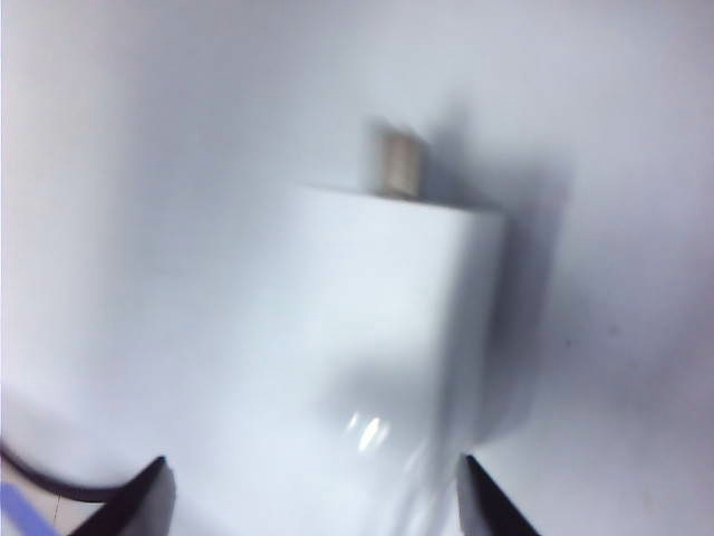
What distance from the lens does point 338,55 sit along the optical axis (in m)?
0.166

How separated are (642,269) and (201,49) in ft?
0.556

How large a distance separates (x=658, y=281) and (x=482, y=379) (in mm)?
54

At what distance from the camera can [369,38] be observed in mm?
160

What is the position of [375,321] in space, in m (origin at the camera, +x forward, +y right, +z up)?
(0.166, 0.004, -0.018)

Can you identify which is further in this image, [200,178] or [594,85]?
[200,178]

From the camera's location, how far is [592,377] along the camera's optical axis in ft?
0.443

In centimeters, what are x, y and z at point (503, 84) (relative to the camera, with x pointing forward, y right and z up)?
(14.0, 3.9, 5.0)

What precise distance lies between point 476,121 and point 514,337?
0.062m

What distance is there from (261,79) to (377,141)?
53mm

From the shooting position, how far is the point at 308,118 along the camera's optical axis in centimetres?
17.2

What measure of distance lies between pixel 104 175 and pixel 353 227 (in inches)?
5.07

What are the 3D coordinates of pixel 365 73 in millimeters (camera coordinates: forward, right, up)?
(161, 1, 61)

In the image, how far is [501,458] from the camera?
5.91 inches

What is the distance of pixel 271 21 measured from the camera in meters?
0.179

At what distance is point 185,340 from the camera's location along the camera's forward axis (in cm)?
21.0

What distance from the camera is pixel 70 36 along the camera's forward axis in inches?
9.26

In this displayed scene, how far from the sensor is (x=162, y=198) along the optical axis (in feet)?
0.684

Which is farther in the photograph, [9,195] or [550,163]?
[9,195]

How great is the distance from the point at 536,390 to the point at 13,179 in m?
0.271

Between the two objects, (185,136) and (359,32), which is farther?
(185,136)

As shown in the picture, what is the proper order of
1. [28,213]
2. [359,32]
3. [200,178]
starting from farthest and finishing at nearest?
[28,213] > [200,178] > [359,32]

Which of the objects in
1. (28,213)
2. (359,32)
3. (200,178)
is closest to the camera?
(359,32)
